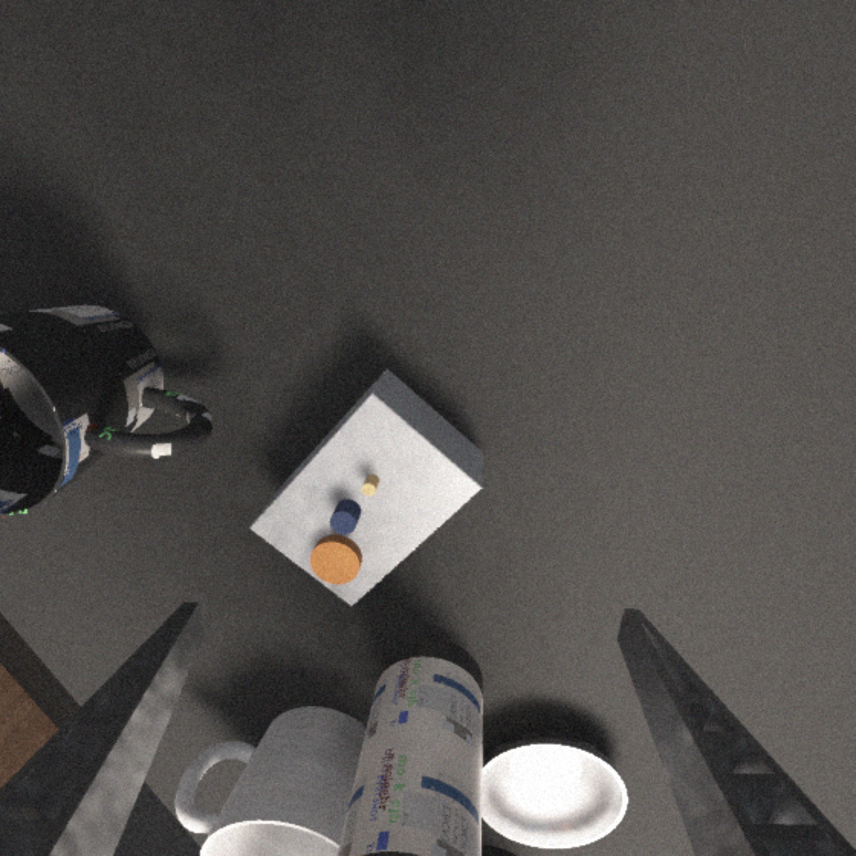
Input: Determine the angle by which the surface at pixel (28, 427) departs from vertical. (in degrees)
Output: About 5°
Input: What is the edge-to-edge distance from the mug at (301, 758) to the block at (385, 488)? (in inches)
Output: About 4.4 in
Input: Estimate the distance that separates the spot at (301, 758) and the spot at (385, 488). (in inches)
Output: About 7.2 in
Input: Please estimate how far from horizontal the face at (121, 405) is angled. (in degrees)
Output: About 85°
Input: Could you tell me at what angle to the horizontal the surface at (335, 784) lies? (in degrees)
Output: About 84°
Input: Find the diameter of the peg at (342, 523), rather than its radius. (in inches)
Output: About 0.5 in
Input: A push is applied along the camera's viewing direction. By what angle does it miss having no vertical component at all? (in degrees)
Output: About 67°
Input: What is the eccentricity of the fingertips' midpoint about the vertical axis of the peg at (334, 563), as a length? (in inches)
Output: About 3.3 in
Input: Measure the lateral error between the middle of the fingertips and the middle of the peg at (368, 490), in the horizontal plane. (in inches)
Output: About 1.6 in
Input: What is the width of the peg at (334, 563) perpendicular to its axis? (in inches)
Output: About 0.9 in
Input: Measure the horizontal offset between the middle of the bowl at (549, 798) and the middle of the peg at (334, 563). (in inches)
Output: About 8.2 in
